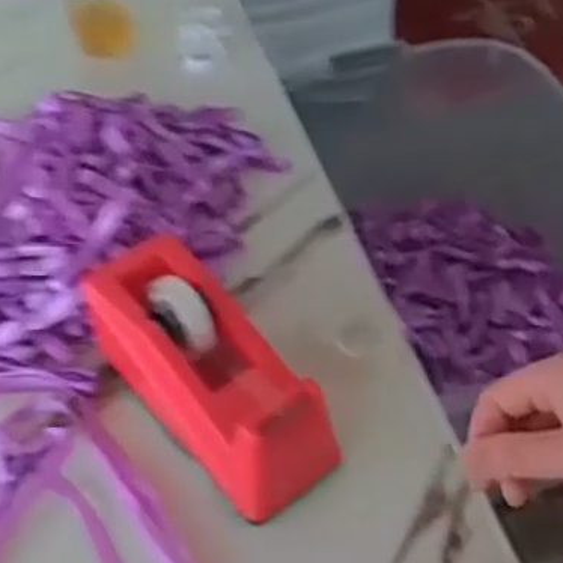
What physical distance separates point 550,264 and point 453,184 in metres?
0.181

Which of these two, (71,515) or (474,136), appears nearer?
(71,515)

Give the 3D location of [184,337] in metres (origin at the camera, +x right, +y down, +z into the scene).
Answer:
(-0.049, 0.028, 0.429)

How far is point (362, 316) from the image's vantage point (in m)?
0.507

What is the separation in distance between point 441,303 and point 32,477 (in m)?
0.546

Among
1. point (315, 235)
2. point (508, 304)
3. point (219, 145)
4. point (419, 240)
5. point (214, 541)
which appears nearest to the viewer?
point (214, 541)

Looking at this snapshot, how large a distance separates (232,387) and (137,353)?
0.065 meters

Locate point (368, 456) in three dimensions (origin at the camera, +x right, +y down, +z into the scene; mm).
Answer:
(46, 93, 455)

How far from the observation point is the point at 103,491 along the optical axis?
1.442ft

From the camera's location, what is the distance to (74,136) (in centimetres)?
58.5

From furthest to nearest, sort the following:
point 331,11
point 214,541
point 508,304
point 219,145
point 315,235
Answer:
point 331,11 > point 508,304 > point 219,145 > point 315,235 > point 214,541

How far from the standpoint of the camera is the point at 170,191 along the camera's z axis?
58.3 centimetres

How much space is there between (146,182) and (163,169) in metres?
0.018

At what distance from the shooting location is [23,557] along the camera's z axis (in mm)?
418

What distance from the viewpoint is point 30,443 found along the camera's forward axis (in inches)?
18.19

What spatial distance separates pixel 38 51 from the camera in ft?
2.376

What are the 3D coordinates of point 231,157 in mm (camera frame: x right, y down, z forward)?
(-36, -90, 616)

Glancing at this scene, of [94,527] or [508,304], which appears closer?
[94,527]

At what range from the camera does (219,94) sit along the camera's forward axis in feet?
2.281

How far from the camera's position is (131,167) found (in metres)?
0.576

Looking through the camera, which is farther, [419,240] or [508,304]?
[419,240]

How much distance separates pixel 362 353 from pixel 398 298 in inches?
17.47

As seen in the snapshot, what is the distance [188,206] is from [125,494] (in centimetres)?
20.5
